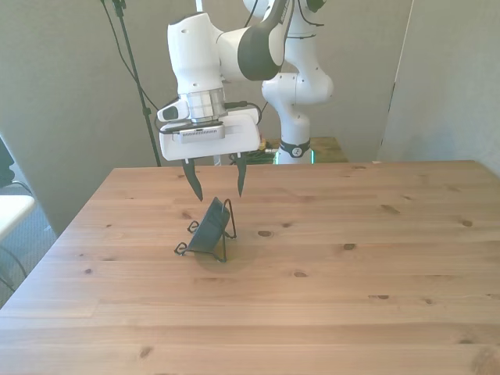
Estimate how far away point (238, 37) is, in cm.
55.5
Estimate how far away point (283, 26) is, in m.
0.596
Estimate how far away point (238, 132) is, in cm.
59.5
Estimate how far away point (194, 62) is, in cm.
52.8
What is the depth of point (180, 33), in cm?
51.5
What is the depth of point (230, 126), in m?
0.594
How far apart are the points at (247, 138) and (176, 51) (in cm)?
19.7
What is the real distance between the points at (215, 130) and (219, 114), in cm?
3.6
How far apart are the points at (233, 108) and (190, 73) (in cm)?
10.4
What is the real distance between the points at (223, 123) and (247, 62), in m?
0.118
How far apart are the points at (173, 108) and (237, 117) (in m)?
0.120
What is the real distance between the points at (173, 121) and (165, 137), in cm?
4.1
